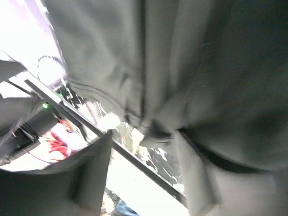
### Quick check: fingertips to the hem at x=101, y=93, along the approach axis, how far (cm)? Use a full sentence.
The gripper's remaining advance to be level with the hem at x=101, y=93 is 6.2 centimetres.

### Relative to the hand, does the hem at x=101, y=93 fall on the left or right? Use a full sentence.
In the photo, the hem at x=101, y=93 is found to the left of the gripper.

